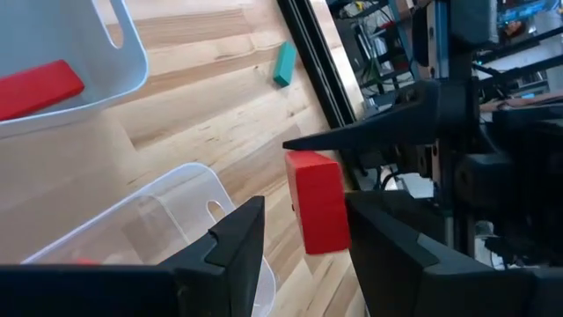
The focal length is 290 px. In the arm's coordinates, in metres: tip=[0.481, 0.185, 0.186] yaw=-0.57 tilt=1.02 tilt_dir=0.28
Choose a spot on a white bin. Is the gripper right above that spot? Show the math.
White bin: pixel (54, 30)
Where the gripper would land: (124, 239)
Error right in the picture: about -0.083 m
Error up in the picture: about 0.154 m
Picture right, in the arm's axes = (cos(yaw), sin(yaw)) = (cos(-0.57), sin(-0.57)) = (0.842, -0.540)
Picture up, in the arm's axes = (-sin(yaw), cos(yaw)) = (0.540, 0.842)
Move = error right * picture right + error up * picture up = -0.083 * (0.842, -0.540) + 0.154 * (0.540, 0.842) = (0.013, 0.174) m
Goal = tip + move = (0.481, 0.185) + (0.013, 0.174) = (0.494, 0.359) m
Distance to move = sqrt(0.013^2 + 0.174^2) = 0.174 m
Lined up (within 0.02 m)? 0.174 >= 0.02, so no
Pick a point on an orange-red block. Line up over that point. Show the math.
Orange-red block: pixel (44, 84)
Where the gripper would land: (124, 239)
Error right in the picture: about -0.079 m
Error up in the picture: about 0.101 m
Picture right, in the arm's axes = (cos(yaw), sin(yaw)) = (cos(-0.57), sin(-0.57)) = (0.842, -0.540)
Picture up, in the arm's axes = (-sin(yaw), cos(yaw)) = (0.540, 0.842)
Move = error right * picture right + error up * picture up = -0.079 * (0.842, -0.540) + 0.101 * (0.540, 0.842) = (-0.012, 0.128) m
Goal = tip + move = (0.481, 0.185) + (-0.012, 0.128) = (0.469, 0.313) m
Distance to move = sqrt((-0.012)^2 + 0.128^2) = 0.129 m
Lined up to begin with (within 0.02 m)? 0.129 >= 0.02, so no
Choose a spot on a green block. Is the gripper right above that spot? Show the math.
Green block: pixel (288, 53)
Where the gripper would land: (124, 239)
Error right in the picture: about 0.181 m
Error up in the picture: about 0.291 m
Picture right, in the arm's axes = (cos(yaw), sin(yaw)) = (cos(-0.57), sin(-0.57)) = (0.842, -0.540)
Picture up, in the arm's axes = (-sin(yaw), cos(yaw)) = (0.540, 0.842)
Move = error right * picture right + error up * picture up = 0.181 * (0.842, -0.540) + 0.291 * (0.540, 0.842) = (0.310, 0.147) m
Goal = tip + move = (0.481, 0.185) + (0.310, 0.147) = (0.791, 0.332) m
Distance to move = sqrt(0.310^2 + 0.147^2) = 0.343 m
Lined up (within 0.02 m)? 0.343 >= 0.02, so no
